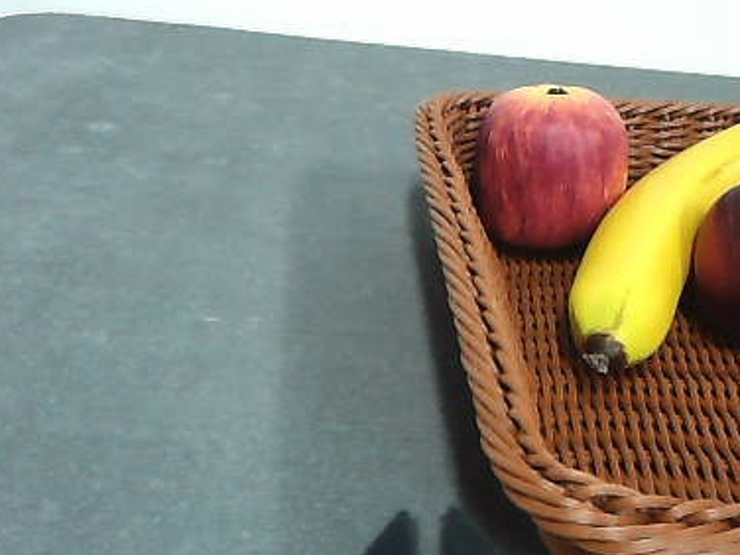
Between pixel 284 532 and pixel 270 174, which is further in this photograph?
pixel 270 174

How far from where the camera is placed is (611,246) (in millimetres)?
344

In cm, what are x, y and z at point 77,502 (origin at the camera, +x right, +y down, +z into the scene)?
(-8.9, 6.9, 27.7)

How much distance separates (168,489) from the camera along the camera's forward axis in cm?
28.4

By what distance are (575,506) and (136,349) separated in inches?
7.85

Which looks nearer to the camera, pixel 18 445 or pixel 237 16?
pixel 18 445

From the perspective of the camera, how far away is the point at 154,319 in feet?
1.194

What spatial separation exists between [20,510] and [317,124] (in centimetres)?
33.4

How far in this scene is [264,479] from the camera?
29.0cm

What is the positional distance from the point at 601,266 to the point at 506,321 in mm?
75

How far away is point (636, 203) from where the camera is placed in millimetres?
367

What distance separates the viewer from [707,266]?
1.138ft

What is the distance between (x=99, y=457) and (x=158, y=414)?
27 millimetres

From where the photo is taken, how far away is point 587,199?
1.245 ft

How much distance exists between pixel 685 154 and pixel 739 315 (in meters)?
0.088

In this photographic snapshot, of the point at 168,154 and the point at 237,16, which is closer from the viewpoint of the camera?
the point at 168,154

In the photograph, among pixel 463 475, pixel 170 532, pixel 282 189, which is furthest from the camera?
pixel 282 189

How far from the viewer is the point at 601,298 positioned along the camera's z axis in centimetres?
31.9

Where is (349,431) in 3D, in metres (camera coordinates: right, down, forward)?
(-0.007, 0.054, 0.312)

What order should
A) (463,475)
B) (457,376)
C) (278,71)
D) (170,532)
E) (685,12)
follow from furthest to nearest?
(685,12) > (278,71) > (457,376) > (463,475) > (170,532)

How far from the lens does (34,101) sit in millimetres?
552

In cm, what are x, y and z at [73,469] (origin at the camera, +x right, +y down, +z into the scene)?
(-9.4, 6.1, 28.9)

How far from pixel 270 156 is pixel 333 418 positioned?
0.231 meters
